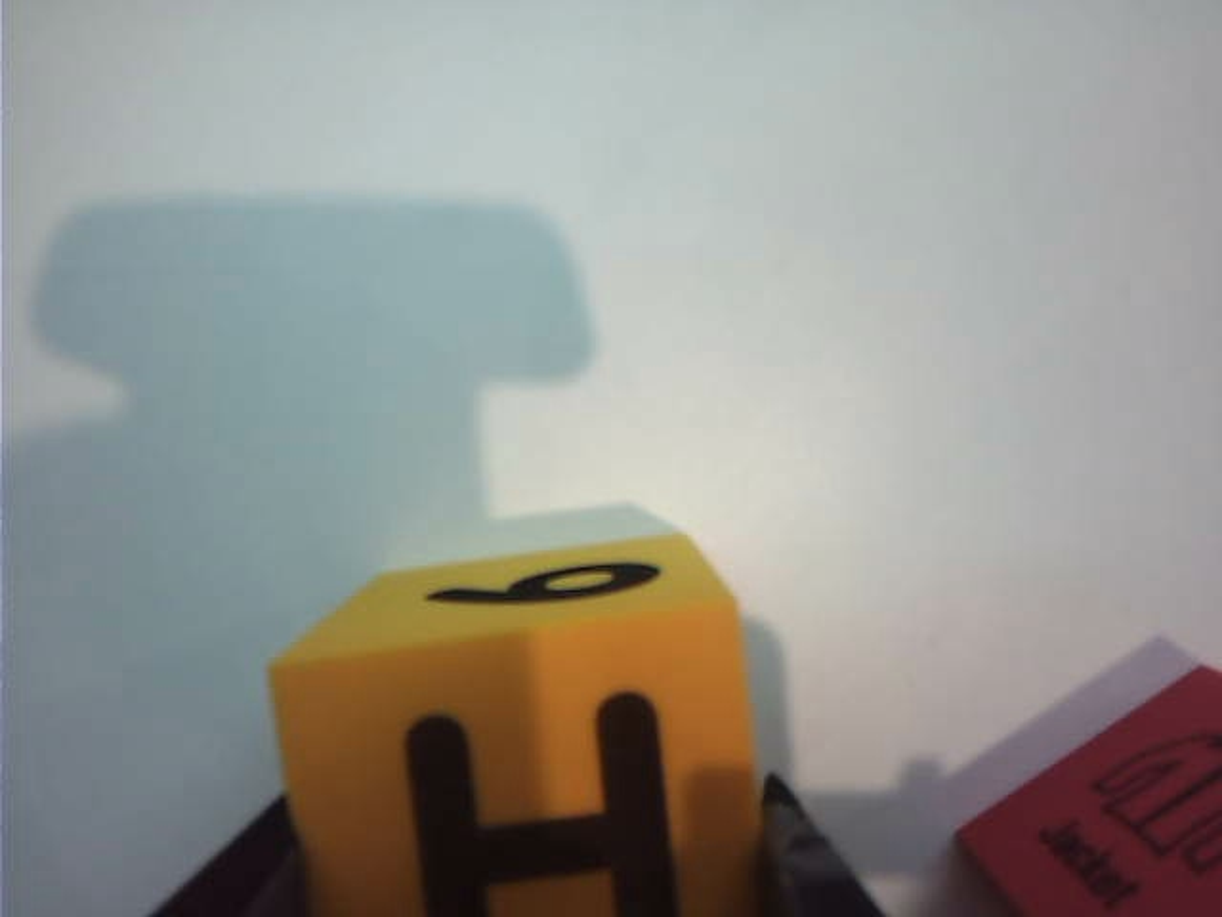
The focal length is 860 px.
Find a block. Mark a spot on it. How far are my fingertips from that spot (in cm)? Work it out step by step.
Where the fingertips would meet: at (542, 808), depth ≈ 9.5 cm
Block: at (516, 734), depth ≈ 9.1 cm
Forward = object depth − fingertip depth = 9.1 − 9.5 = -0.4 cm
Right of the fingertips ≈ -0.2 cm
Down from the fingertips ≈ -0.9 cm
Distance = √(forward² + right² + down²) = √((-0.4)² + (-0.2)² + (-0.9)²) = 1.0 cm
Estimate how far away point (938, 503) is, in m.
0.144
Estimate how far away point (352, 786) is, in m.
0.090
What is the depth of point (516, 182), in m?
0.139
